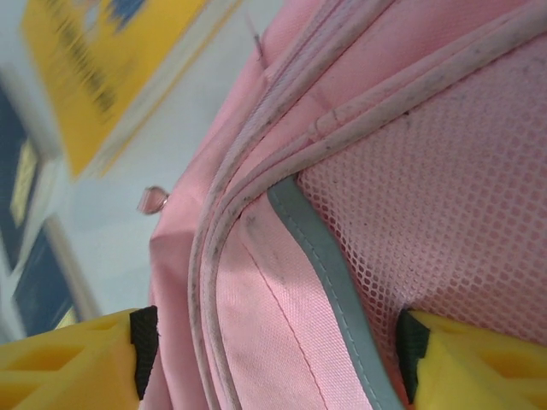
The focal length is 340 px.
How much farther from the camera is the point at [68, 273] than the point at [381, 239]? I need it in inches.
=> 8.5 inches
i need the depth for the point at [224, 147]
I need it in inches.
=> 5.1 inches
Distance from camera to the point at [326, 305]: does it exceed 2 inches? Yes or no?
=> yes
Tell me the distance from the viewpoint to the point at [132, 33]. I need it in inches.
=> 7.2 inches
